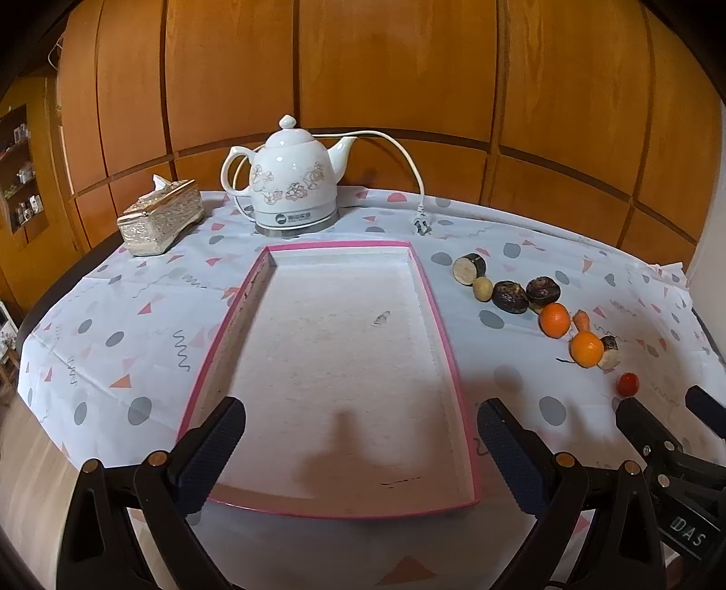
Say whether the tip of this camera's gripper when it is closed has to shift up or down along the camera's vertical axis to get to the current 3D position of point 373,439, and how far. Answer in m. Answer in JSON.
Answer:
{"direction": "down", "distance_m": 0.051}

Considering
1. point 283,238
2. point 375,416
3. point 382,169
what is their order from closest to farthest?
1. point 375,416
2. point 283,238
3. point 382,169

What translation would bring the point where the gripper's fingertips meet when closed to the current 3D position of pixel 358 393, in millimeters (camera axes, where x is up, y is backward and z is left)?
(-25, -80, 2)

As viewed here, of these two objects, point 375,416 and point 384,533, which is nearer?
point 384,533

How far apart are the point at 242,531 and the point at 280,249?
0.312m

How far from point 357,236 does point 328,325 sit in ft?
0.648

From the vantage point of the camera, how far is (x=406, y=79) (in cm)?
36.4

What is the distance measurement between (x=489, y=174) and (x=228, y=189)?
49.1cm

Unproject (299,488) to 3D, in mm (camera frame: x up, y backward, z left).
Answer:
(-111, -152, 40)

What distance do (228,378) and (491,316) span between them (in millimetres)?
271

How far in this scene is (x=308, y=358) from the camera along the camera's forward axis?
0.778 feet

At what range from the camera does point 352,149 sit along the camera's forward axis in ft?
1.565

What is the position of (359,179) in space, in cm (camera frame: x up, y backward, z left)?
(27.6, -51.6, 0.3)

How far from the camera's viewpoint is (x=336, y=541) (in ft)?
0.419

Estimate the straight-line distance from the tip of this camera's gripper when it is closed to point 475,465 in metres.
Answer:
0.088

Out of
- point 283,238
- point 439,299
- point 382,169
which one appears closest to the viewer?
point 439,299

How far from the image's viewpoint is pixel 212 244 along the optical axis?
1.379 ft

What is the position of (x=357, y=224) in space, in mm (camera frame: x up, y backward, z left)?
(155, -456, 6)

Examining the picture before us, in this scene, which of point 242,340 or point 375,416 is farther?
point 242,340

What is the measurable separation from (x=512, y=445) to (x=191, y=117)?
31.03 inches

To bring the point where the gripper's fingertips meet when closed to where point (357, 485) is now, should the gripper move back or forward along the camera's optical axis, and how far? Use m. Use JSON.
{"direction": "forward", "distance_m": 0.024}

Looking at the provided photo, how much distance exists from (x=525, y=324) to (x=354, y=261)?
223mm

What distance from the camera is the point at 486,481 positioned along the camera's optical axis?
153 mm

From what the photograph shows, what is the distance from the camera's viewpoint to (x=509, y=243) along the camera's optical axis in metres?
0.389

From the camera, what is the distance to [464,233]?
1.479 ft

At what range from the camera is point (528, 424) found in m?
0.184

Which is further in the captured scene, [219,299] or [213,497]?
[219,299]
